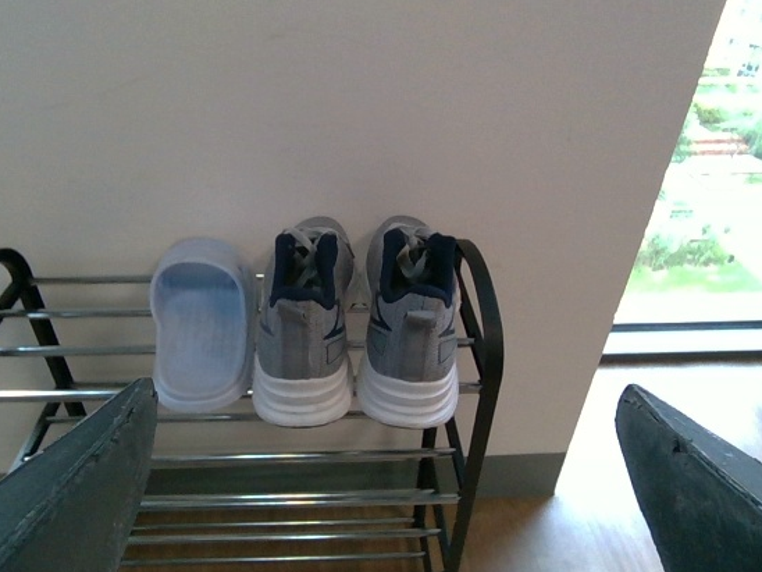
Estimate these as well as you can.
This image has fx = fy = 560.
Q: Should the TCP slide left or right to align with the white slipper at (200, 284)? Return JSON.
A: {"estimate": "left"}
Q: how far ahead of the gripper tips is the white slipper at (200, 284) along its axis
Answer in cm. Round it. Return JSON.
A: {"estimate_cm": 37}
